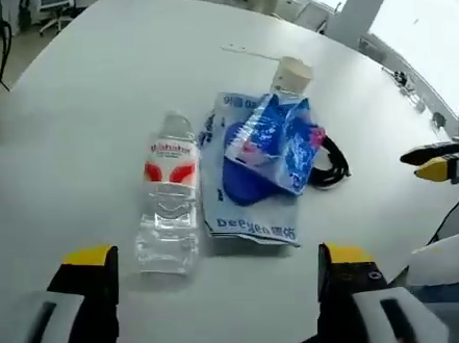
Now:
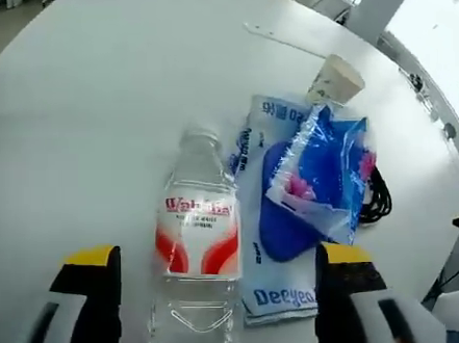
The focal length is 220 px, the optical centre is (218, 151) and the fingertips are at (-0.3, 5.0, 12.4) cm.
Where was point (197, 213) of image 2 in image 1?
[169, 150]
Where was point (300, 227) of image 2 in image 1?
[254, 177]
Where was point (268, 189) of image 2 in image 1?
[226, 151]
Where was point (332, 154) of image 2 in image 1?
[279, 127]
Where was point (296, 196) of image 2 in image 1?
[246, 153]
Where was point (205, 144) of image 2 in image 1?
[179, 121]
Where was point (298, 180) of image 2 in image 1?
[250, 144]
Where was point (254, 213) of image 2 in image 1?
[217, 169]
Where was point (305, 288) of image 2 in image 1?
[262, 224]
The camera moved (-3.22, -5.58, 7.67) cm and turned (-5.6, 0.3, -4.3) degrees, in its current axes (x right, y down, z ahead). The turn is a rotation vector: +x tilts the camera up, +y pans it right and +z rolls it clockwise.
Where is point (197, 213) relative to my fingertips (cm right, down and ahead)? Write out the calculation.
In image 1: (169, 150)
Lens distortion: small
Without the rotation = (169, 150) rotated by (5.6, -0.3, 4.3) degrees = (169, 125)
Shift in y = 125 - 213 = -88 px
Pixels from centre = 125 - 151 = -26 px
Depth = (focal length * move down - pixels from centre * move ahead) / shift = (220 * (-5.58) - (-26) * 7.67) / (-88) = (-1227.6 - (-199.42)) / (-88) = -1028.18 / (-88) = 11.7 cm
Right of the camera = (x - centre x) * depth / focal length = (197 - 218) * 11.7 / 220 = -1.1 cm
Down from the camera = (y - centre y) * depth / focal length = (213 - 151) * 11.7 / 220 = 3.3 cm
From the fingertips = (right, down, depth) - fingertips = (-1.1, 3.3, 11.7) - (-0.3, 5.0, 12.4) = (-0.8, -1.7, -0.7) cm
Between the fingers? maybe
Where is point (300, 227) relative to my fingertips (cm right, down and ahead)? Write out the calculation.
In image 1: (254, 177)
Lens distortion: too large to triangulate
Depth ~ 17.1 cm
Right of the camera ~ 7.0 cm
Down from the camera ~ 6.5 cm
From the fingertips = (right, down, depth) - fingertips = (7.0, 6.5, 17.1) - (-0.3, 5.0, 12.4) = (7.3, 1.5, 4.7) cm
Between the fingers? no
